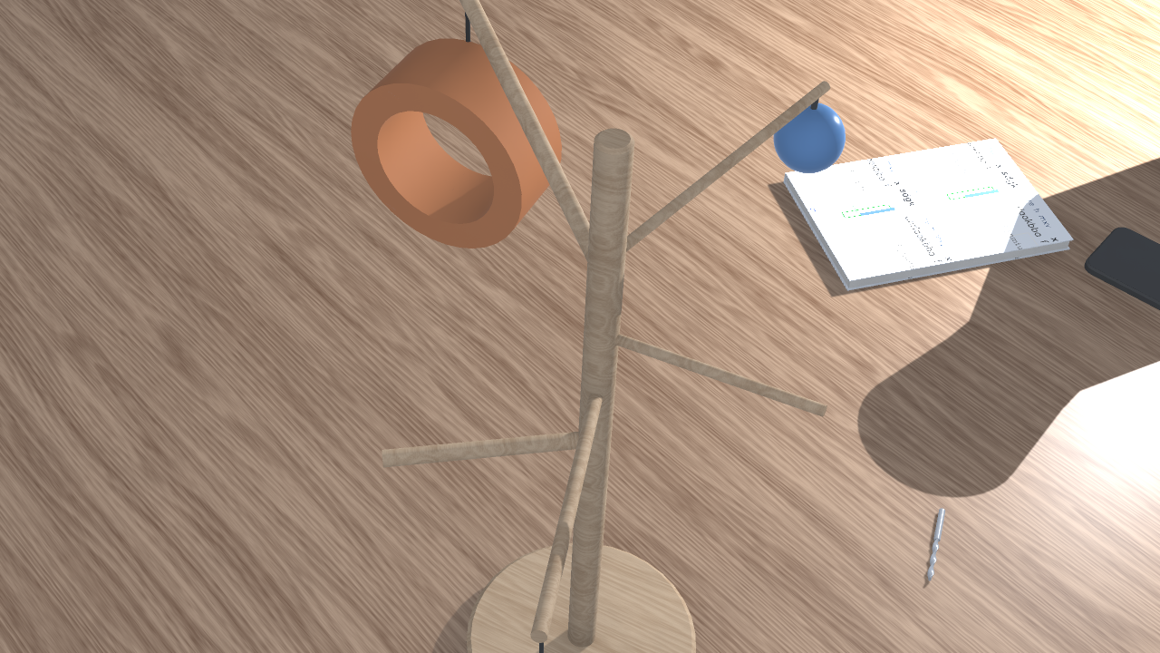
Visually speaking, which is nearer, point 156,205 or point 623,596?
point 623,596

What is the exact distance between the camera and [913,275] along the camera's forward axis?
122.8 centimetres

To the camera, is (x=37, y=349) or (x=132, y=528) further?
(x=37, y=349)

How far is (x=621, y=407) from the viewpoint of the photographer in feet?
3.658

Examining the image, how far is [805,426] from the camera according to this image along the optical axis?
43.62 inches

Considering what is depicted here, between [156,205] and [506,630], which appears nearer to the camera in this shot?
[506,630]

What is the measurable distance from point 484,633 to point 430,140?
0.334 metres

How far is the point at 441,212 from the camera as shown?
832 mm

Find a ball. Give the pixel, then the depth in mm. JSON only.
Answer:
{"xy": [811, 140], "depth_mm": 776}

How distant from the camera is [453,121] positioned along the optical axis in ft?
2.520

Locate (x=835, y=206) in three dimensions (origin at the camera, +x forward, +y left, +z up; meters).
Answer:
(1.273, -0.228, 0.107)

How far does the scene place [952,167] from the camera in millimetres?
1317

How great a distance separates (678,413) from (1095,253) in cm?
41.9

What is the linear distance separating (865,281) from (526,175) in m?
0.517

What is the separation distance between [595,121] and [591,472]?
2.031 ft

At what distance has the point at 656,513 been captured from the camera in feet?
3.428

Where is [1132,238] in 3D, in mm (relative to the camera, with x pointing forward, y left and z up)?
(1263, -490, 78)

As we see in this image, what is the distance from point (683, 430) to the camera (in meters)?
1.101
